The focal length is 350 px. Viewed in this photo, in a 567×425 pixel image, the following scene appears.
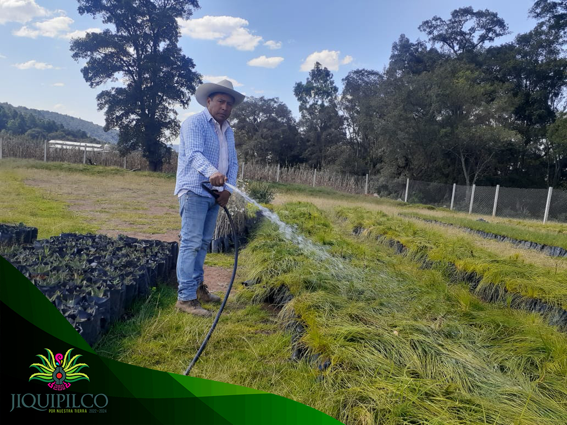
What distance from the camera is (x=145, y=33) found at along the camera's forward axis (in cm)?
2105

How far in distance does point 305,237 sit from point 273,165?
2400cm

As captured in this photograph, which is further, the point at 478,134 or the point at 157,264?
the point at 478,134

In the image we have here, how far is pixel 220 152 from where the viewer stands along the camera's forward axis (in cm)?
259

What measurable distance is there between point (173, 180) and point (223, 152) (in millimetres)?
16225

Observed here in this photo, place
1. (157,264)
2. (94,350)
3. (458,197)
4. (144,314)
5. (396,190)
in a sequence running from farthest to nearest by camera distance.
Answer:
(396,190)
(458,197)
(157,264)
(144,314)
(94,350)

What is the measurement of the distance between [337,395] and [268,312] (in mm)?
1249

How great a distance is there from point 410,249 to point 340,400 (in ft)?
12.2

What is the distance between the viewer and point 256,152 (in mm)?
28156

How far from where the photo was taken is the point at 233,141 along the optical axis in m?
2.71

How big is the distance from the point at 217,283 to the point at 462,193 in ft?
56.5

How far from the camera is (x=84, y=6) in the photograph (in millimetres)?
20219

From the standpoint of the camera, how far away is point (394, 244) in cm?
549

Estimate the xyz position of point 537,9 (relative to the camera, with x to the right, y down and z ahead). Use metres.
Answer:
(14.72, -11.82, 20.05)

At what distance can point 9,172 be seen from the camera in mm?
13211

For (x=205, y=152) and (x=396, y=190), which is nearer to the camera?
(x=205, y=152)

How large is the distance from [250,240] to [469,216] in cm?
1200

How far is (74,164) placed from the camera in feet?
59.2

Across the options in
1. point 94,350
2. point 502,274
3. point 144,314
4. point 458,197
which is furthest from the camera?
point 458,197

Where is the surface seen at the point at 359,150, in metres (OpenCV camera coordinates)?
(6.03, -4.94, 27.58)

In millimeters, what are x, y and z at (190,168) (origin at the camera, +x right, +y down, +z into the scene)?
(-649, -306, 2420)

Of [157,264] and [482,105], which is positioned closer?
[157,264]

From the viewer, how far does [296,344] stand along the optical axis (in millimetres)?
1962
